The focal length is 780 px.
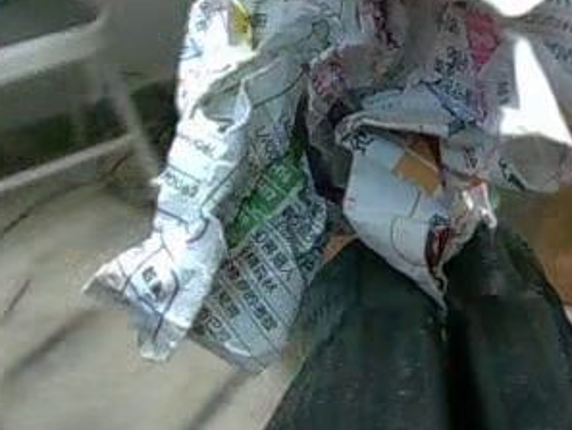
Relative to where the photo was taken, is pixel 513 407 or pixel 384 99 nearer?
pixel 513 407

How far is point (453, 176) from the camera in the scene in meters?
0.079

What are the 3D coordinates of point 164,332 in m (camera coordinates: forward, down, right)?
(0.086, 0.013, -0.013)

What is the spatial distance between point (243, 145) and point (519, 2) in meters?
0.035

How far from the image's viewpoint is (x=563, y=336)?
6.6 centimetres

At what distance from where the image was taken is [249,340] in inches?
3.76

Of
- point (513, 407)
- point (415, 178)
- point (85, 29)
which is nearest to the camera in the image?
point (513, 407)

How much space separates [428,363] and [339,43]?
0.037 meters

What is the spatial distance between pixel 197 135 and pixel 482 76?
0.033 m

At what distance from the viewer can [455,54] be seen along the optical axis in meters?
0.076

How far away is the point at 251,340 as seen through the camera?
9.5cm

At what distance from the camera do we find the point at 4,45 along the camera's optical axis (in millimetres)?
1081

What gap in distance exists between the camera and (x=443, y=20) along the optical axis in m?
0.075

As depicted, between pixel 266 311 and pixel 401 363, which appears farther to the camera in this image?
pixel 266 311

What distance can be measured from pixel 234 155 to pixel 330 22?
0.018 meters

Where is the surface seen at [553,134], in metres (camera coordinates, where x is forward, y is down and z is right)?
(0.069, -0.007, 0.024)

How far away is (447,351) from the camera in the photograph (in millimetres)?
69

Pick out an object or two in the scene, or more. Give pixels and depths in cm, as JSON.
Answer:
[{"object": "crumpled paper wad", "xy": [393, 47], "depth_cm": 8.1}]
